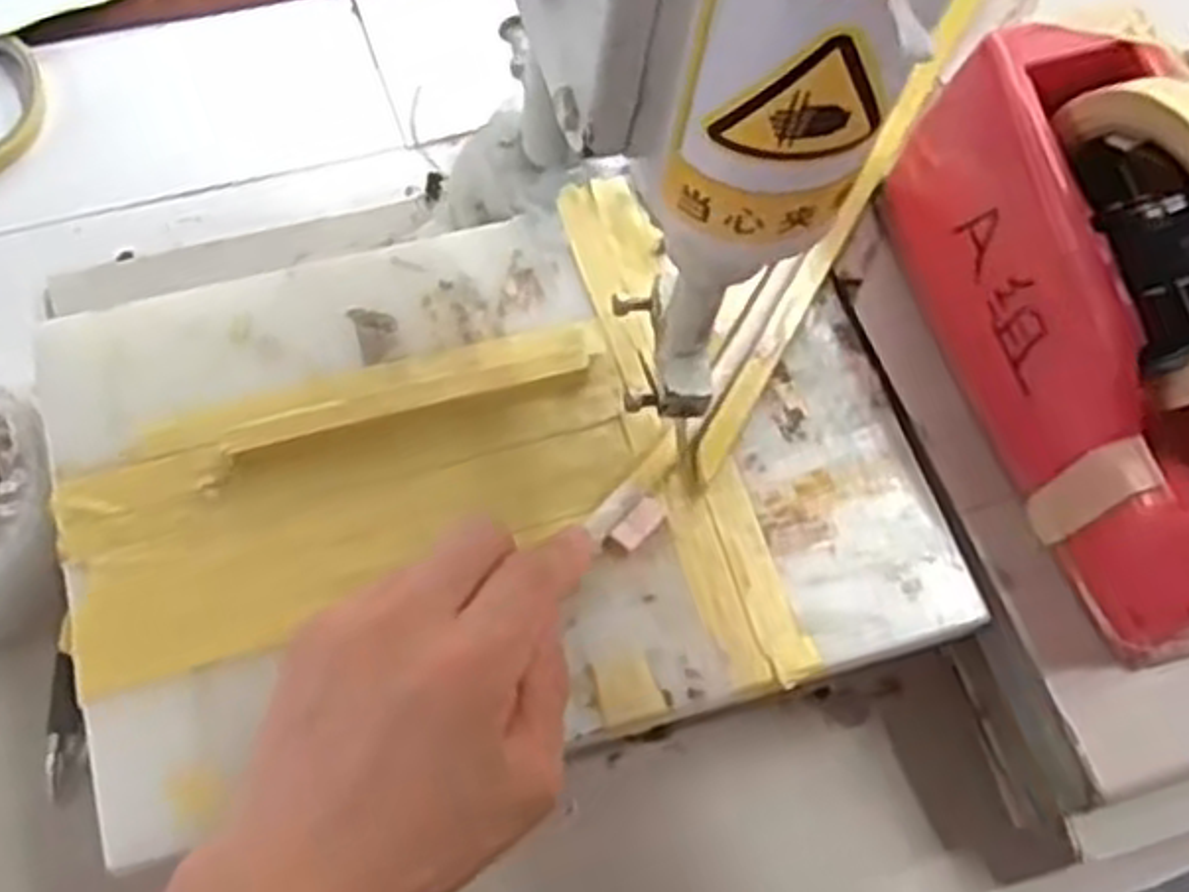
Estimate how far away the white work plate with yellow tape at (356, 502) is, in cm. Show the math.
Edge pixels: (70, 656), (904, 439)
Physical size ≈ 30.8 cm
Size in pixels = √((904 − 70)² + (656 − 439)²) = 862 px
Focal length ≈ 1240 px
Distance = focal length × physical size / size in pixels = 1240 × 30.8 / 862 = 44.3 cm
